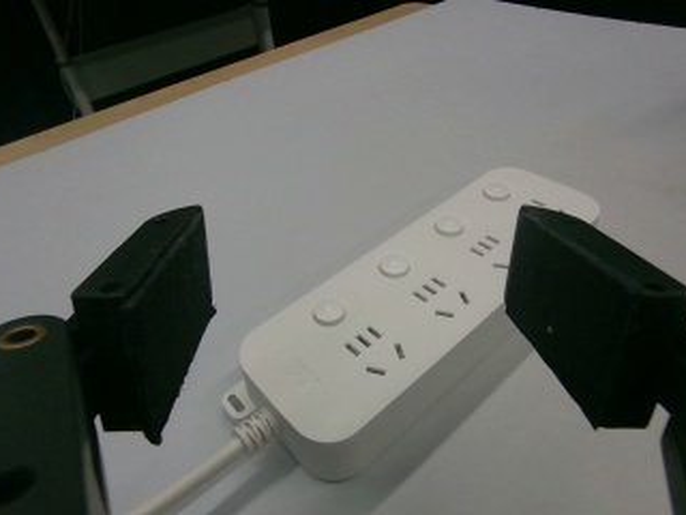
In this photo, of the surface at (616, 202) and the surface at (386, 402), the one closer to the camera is the surface at (386, 402).
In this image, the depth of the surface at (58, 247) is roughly 12.6 in.
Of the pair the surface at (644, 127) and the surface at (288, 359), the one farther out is the surface at (644, 127).
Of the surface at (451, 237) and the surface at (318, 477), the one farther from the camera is the surface at (451, 237).
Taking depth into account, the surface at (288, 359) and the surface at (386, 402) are 1.8 in apart.
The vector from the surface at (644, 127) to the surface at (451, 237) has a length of 9.5 in.
